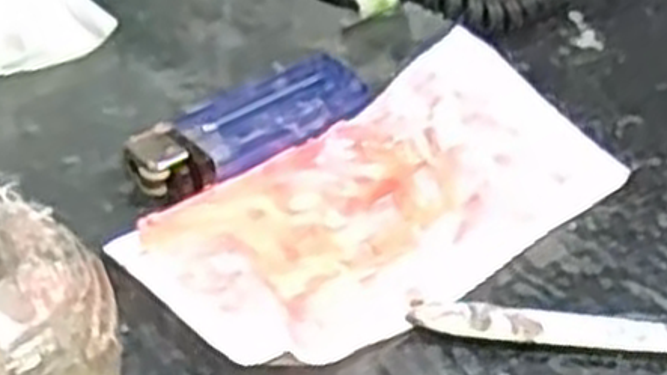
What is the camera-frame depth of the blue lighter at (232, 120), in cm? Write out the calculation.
Edges: (134, 177), (356, 72)
True size across the line of sight ≈ 7.4 cm
Apparent size = √((356 − 134)² + (177 − 72)²) = 246 px
Focal length ≈ 1180 px
Depth = focal length × true size ÷ apparent size = 1180 × 7.4 ÷ 246 = 35.5 cm
